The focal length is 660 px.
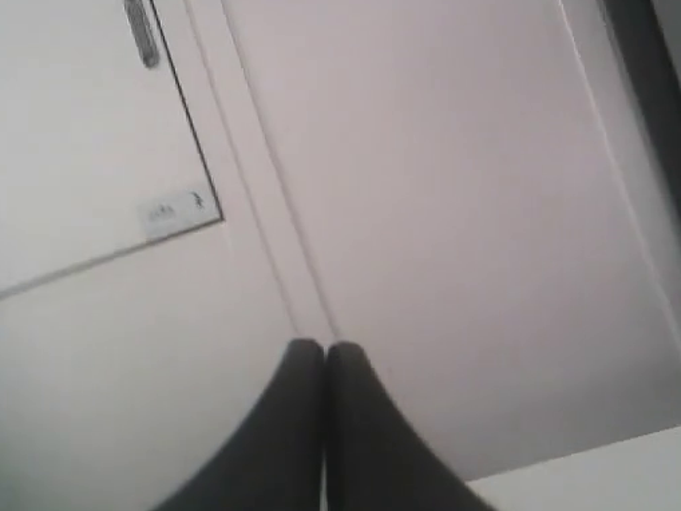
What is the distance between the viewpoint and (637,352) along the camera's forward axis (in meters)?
1.138

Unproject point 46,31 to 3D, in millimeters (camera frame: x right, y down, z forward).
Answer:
(-555, -423, 1219)

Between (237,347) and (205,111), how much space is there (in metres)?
0.443

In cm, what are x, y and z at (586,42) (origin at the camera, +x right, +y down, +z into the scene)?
(41.1, -35.7, 110.0)

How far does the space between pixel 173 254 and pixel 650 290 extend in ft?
2.762

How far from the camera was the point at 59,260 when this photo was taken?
126.8 centimetres

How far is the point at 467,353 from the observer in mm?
1180

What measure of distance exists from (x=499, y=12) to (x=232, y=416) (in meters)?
0.875

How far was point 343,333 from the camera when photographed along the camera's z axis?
47.66 inches

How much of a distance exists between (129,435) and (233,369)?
0.248 meters

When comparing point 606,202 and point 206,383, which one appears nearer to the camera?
point 606,202

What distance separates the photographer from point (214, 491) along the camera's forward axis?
7.3 centimetres

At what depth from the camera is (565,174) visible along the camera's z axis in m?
1.121

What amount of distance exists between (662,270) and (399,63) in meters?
0.564

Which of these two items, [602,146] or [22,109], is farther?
[22,109]

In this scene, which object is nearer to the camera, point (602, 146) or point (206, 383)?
point (602, 146)

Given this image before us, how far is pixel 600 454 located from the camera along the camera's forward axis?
735 mm

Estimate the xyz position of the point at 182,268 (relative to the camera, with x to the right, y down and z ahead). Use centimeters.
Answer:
(-29.8, 2.4, 124.4)

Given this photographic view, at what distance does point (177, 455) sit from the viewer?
128.7 centimetres

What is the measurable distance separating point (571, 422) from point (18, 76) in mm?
1189

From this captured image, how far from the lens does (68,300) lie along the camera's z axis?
1.279 m
